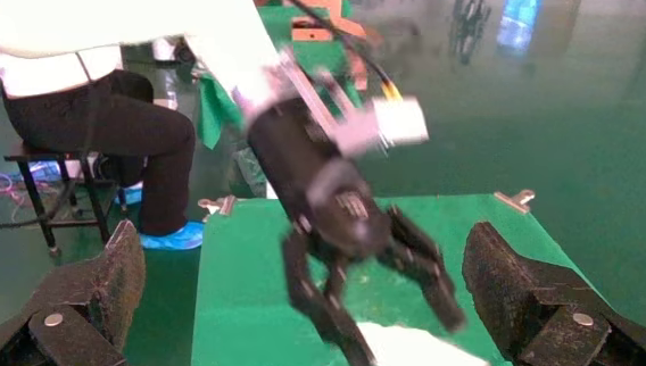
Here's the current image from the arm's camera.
Guess how far pixel (446,241) is from the lens. 83.1 cm
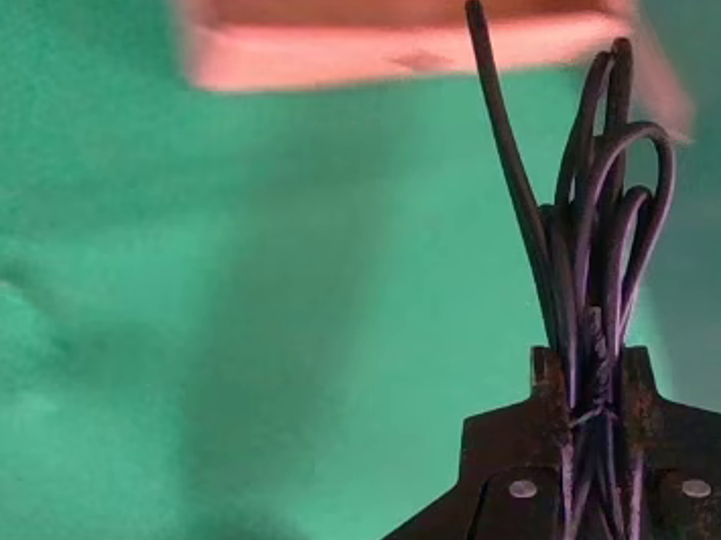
Guess how far pixel (133,218) is from the lens. 36.2 cm
